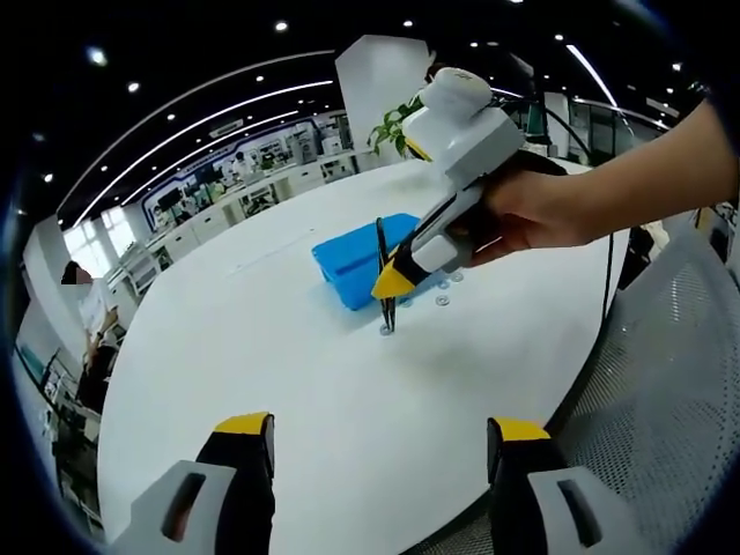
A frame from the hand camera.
Distance from camera: which is greater, the surface at (278, 256) or the surface at (227, 206)? the surface at (227, 206)
Find the depth of the surface at (287, 385). approx. 9.1 in
Range to the surface at (335, 219)? approx. 23.3 in
10 in: is the surface at (468, 468) farther than that from the camera? (yes/no) no
